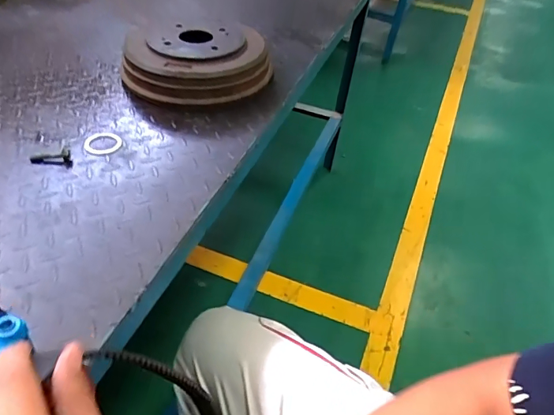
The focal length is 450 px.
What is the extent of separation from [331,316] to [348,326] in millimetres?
57

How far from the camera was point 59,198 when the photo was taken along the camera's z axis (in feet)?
1.89

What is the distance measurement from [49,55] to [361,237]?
1.53 metres

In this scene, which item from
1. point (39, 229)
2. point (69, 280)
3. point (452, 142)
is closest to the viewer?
point (69, 280)

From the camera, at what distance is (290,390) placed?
53.1 centimetres

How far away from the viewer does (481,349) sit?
1.36m

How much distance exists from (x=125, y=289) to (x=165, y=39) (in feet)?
1.67

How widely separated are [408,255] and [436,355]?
36.0 centimetres

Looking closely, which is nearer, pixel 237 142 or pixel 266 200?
pixel 237 142

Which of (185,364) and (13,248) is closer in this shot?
(13,248)

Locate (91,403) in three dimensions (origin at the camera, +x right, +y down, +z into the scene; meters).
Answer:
(-0.114, 0.120, 0.275)

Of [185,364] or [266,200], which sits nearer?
[185,364]

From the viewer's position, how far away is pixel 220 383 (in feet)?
1.79

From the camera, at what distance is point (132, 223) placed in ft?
1.79

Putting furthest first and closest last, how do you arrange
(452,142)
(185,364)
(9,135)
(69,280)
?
(452,142) > (9,135) > (185,364) > (69,280)

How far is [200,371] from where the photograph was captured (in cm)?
57.2

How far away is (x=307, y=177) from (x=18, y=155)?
0.92m

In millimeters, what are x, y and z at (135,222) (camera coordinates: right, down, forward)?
(-173, 18, 548)

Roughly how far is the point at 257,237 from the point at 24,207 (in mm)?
1529

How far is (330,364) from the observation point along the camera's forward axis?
566 millimetres

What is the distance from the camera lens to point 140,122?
73.0 cm

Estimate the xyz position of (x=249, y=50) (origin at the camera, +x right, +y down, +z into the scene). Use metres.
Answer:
(-0.053, -0.307, 0.877)

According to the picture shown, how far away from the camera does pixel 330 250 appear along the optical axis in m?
1.94
